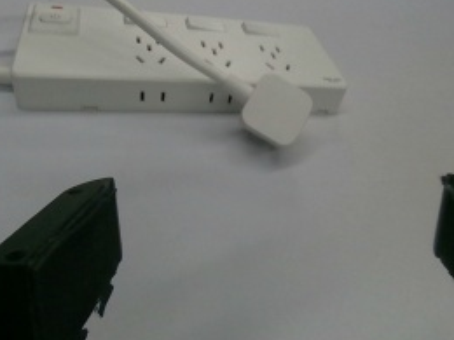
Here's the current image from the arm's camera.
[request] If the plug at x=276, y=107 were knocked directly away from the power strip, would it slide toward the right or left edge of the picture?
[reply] right
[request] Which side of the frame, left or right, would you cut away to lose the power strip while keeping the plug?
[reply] left
